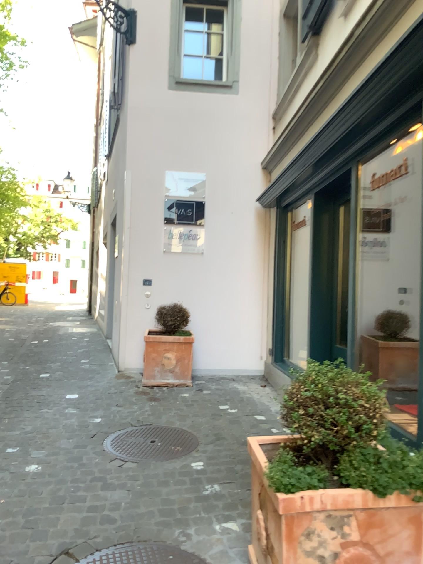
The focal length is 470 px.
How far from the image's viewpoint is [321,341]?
4367mm

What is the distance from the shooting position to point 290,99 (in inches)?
188

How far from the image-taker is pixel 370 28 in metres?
2.82

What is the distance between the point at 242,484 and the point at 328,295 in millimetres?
2022

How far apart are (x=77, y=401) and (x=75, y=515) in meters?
2.03

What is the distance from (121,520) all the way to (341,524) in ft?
4.21

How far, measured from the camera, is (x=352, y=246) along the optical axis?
3311 millimetres

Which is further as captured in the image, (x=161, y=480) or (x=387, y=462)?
(x=161, y=480)

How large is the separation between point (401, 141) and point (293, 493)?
2.05 meters

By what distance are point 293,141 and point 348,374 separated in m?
3.24

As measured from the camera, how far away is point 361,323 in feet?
10.9

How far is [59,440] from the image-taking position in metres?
3.45

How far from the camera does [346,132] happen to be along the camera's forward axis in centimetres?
304

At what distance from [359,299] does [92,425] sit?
231 cm

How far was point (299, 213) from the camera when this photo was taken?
4891 millimetres

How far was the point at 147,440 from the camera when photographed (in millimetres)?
3496

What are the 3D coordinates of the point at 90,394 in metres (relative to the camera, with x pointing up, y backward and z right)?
(-1.13, -4.64, -1.21)

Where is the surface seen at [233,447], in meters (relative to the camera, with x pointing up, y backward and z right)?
(-1.20, -3.38, 0.15)

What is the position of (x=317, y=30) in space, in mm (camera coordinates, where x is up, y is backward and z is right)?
(2152, -4047, 904)
